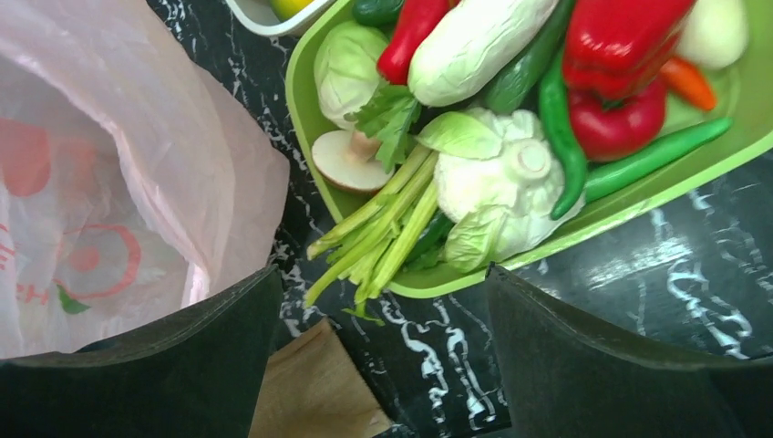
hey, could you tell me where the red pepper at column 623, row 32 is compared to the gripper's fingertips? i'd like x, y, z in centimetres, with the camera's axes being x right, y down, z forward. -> 14.2, -13.2, 8.3
